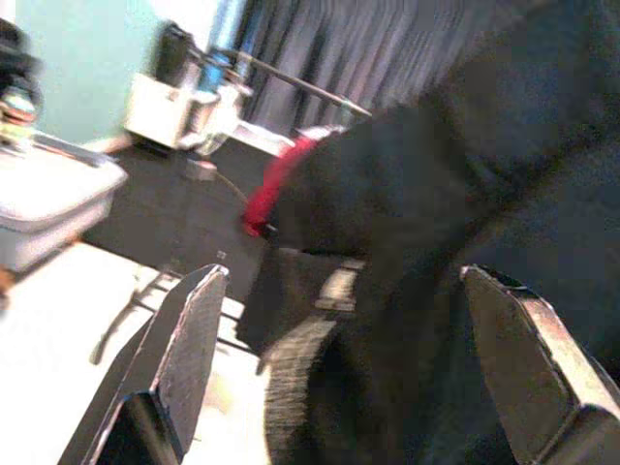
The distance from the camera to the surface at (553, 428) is 0.069 m.
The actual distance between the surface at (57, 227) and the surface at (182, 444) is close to 1.131 m.
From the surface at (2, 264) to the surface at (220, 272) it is 1.126 m.
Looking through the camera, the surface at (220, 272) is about 0.106 m away.
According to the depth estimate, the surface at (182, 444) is 0.076 m from the camera.
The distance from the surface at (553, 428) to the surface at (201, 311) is 0.074 m.
